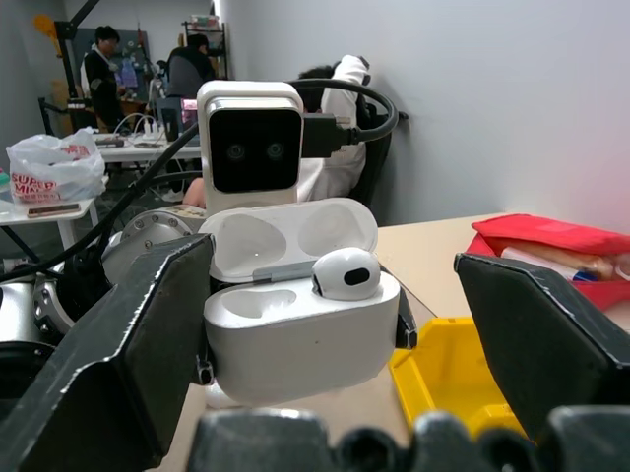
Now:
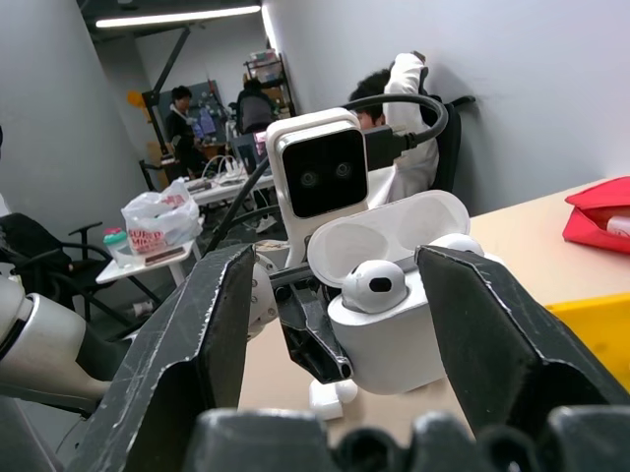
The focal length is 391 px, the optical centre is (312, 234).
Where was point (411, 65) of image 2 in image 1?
[356, 68]
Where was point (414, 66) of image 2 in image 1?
[359, 70]
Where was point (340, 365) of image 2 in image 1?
moved
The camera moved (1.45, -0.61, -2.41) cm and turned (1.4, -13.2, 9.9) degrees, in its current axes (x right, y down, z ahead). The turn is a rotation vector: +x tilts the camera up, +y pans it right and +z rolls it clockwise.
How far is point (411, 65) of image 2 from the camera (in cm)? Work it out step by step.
Match in image 1: (356, 68)
Lens distortion: small
Without the rotation = (356, 68) rotated by (-1.4, 13.2, -9.9) degrees = (420, 59)
Shift in x = 420 - 411 = 9 px, too small to triangulate
Depth by eye ≈ 130.1 cm
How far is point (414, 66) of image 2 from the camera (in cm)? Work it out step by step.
Match in image 1: (359, 70)
Lens distortion: small
Without the rotation = (359, 70) rotated by (-1.4, 13.2, -9.9) degrees = (423, 60)
Shift in x = 423 - 414 = 9 px, too small to triangulate
Depth by eye ≈ 130.0 cm
